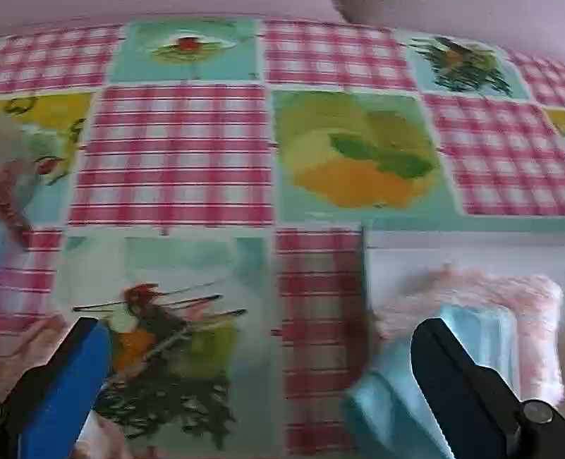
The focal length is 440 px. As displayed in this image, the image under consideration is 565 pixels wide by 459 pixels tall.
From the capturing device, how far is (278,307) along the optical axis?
0.718 ft

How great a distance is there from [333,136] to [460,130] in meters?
0.103

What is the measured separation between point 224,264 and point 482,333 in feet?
0.446

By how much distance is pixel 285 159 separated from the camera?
271 millimetres

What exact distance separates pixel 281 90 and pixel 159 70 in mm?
97

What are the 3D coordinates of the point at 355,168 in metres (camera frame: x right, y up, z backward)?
(0.047, 0.039, -0.272)

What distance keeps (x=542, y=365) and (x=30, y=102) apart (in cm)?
36.5

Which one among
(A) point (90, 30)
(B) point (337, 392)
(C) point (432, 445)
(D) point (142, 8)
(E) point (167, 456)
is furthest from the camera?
(D) point (142, 8)

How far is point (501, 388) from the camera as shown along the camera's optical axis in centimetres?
8.1

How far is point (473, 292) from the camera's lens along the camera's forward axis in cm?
17.6

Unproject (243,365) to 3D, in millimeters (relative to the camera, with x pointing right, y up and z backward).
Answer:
(-18, -66, -201)

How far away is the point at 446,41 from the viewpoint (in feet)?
1.201

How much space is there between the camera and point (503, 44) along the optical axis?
0.403 metres

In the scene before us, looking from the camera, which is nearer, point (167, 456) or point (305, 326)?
point (167, 456)

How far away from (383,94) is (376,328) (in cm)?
20.0

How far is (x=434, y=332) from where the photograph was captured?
0.103 meters

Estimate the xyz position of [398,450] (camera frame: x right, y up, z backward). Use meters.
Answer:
(0.038, -0.071, -0.124)

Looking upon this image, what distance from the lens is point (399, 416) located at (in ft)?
0.406

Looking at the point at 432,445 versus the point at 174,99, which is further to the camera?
the point at 174,99

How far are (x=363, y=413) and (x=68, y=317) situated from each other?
15.8cm

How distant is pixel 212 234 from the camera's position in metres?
0.238

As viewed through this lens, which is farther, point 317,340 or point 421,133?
point 421,133

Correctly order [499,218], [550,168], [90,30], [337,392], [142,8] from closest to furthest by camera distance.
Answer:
[337,392] → [499,218] → [550,168] → [90,30] → [142,8]
